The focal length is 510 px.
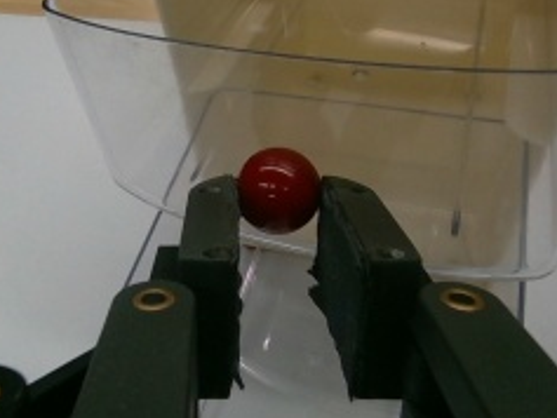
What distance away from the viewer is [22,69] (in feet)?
1.304

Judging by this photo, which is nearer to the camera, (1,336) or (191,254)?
(191,254)

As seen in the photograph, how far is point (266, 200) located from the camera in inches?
4.44

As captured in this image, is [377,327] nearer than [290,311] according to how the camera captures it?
Yes

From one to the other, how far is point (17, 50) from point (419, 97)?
16.00 inches

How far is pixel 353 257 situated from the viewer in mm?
82

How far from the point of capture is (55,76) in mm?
387

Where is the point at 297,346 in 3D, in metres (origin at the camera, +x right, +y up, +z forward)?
(0.008, -0.061, 0.230)

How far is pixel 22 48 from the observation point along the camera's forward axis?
0.420m

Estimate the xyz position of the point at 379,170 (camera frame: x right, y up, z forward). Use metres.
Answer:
(0.026, 0.010, 0.137)

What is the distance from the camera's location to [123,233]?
27.8 cm

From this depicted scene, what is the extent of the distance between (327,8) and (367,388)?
0.276 metres

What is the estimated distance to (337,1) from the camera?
31.3cm

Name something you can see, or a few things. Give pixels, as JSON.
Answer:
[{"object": "clear plastic drawer", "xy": [396, 57]}]

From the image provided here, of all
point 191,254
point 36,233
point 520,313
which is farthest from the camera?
point 36,233

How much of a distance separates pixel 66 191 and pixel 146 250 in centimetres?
7.5

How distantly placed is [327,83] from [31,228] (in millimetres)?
228

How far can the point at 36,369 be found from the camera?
9.01 inches
